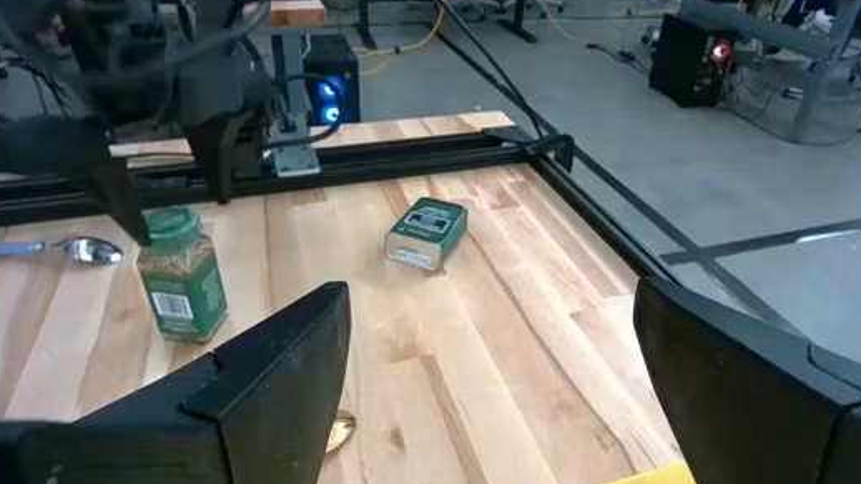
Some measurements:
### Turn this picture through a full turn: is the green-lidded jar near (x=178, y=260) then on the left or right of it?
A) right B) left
B

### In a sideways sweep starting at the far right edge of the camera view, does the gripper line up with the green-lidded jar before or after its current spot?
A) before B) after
B

